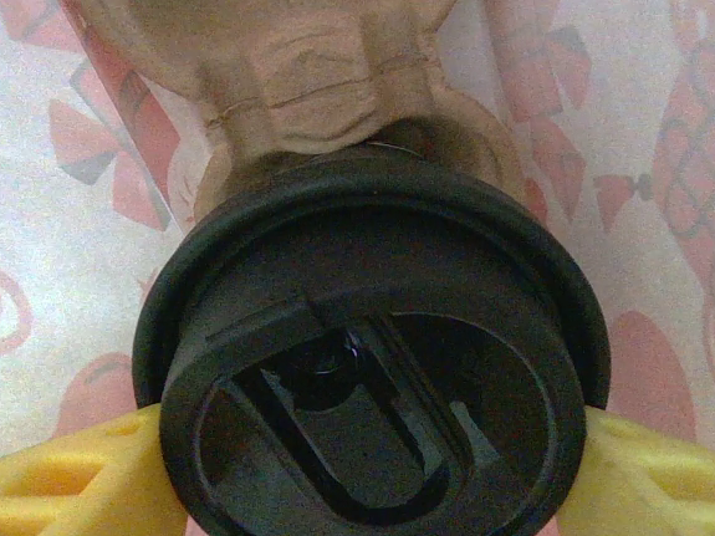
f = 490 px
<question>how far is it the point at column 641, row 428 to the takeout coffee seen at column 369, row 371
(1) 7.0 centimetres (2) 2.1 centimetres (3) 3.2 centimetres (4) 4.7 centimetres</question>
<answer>(4)</answer>
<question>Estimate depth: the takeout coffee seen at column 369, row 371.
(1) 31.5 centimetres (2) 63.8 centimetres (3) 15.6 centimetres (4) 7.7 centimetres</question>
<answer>(4)</answer>
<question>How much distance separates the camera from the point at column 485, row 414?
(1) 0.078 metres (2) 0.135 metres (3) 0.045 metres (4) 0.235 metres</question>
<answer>(1)</answer>
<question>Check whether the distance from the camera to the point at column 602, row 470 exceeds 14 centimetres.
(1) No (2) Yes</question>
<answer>(1)</answer>
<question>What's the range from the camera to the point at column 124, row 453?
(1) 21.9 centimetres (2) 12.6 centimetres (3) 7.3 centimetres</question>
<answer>(3)</answer>
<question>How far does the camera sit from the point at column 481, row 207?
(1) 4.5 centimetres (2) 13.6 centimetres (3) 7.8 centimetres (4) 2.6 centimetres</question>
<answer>(3)</answer>
